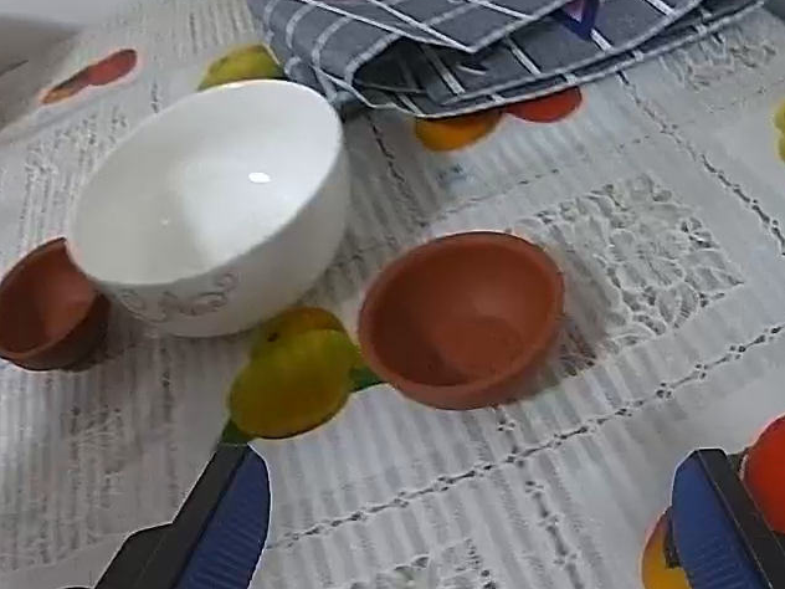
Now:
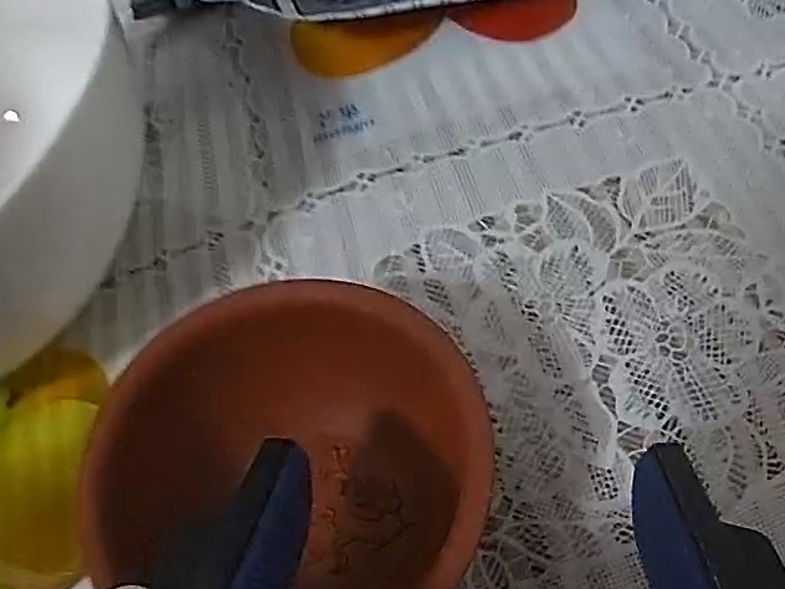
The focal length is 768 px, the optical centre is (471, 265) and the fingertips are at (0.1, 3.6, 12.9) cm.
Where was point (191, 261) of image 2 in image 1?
[378, 253]
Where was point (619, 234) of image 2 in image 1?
[614, 209]
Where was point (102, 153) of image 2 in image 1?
[342, 186]
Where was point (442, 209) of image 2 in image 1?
[519, 210]
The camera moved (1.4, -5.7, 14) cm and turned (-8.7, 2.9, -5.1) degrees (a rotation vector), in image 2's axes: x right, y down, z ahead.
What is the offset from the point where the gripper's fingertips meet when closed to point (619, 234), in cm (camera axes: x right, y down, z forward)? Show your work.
Match in image 1: (614, 209)
Lens distortion: small
With the camera's turn undone = (614, 209) rotated by (8.7, -2.9, 5.1) degrees = (586, 102)
Disparity in y = 102 - 234 = -132 px
Pixels from centre = 102 - 265 = -163 px
Depth = (focal length * move down - pixels from centre * move ahead) / disparity = (768 * (-5.7) - (-163) * 14) / (-132) = (-4377.6 - (-2282)) / (-132) = -2095.6 / (-132) = 15.9 cm
Right of the camera = (x - centre x) * depth / focal length = (619 - 471) * 15.9 / 768 = 3.1 cm
Down from the camera = (y - centre y) * depth / focal length = (234 - 265) * 15.9 / 768 = -0.6 cm
Offset = (right, down, depth) - fingertips = (3.1, -0.6, 15.9) - (0.1, 3.6, 12.9) = (3.0, -4.2, 3.0) cm
Between the fingers? no
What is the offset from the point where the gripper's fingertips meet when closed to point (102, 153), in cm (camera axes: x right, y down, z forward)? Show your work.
Match in image 1: (342, 186)
Lens distortion: too large to triangulate
Estimated depth ~ 13.8 cm
Right of the camera ~ -7.3 cm
Down from the camera ~ -2.2 cm
Offset = (right, down, depth) - fingertips = (-7.3, -2.2, 13.8) - (0.1, 3.6, 12.9) = (-7.4, -5.8, 0.9) cm
Between the fingers? no
